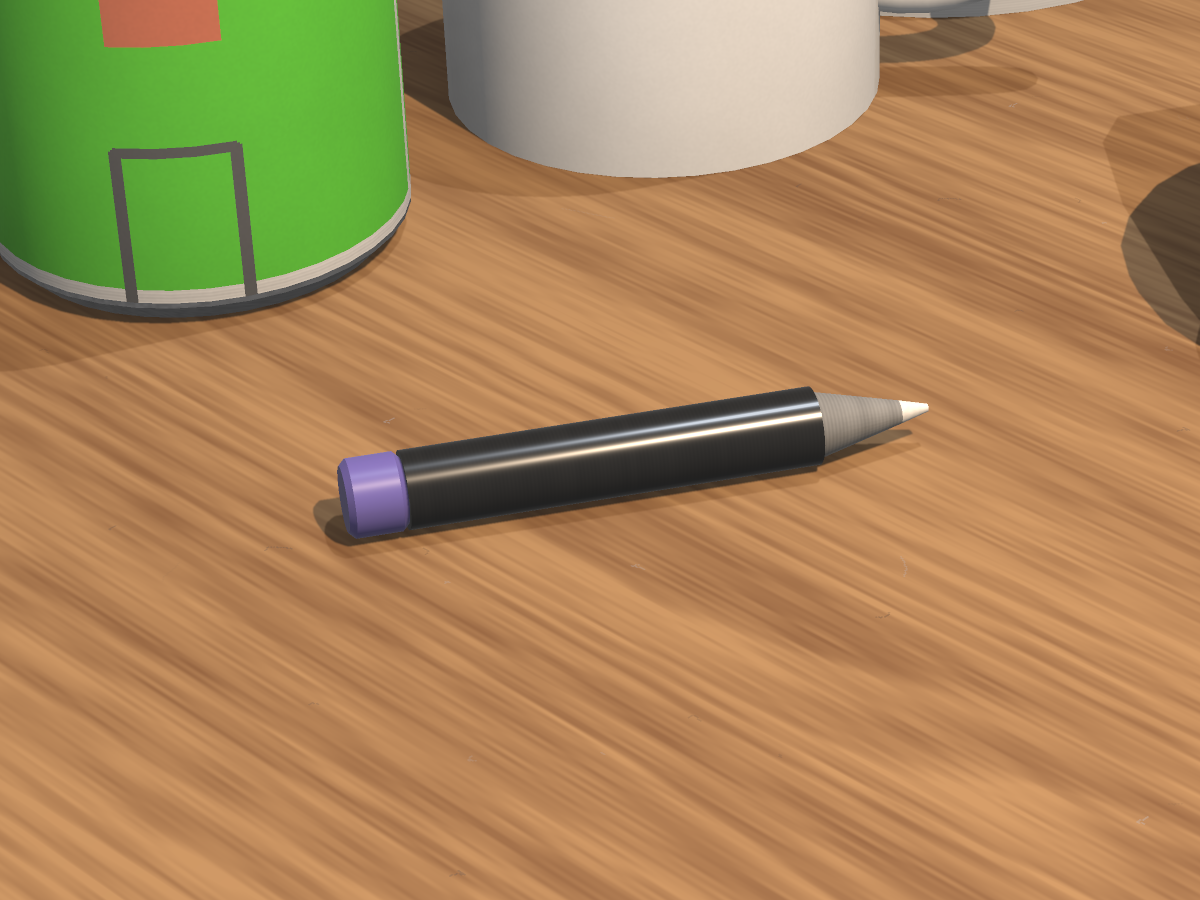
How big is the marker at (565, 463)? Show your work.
Physical size ≈ 9.3 cm
Edges: (340, 500), (927, 406)
Size in the image = √((927 - 340)² + (500 - 406)²) = 594 px
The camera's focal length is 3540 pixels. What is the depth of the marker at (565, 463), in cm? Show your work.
Depth = focal length × physical size / size in the image = 3540 × 9.3 / 594 = 55.4 cm
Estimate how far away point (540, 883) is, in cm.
46.4
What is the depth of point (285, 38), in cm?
57.4
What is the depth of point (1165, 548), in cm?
52.6
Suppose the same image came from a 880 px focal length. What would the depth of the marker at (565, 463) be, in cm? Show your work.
Depth = focal length × physical size / size in the image = 880 × 9.3 / 594 = 13.8 cm
